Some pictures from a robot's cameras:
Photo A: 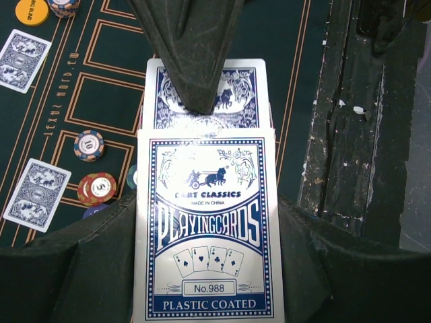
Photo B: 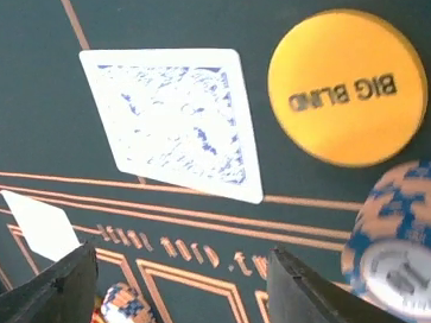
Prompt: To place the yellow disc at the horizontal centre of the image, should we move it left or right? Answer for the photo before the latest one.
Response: right

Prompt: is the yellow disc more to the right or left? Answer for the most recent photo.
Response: right

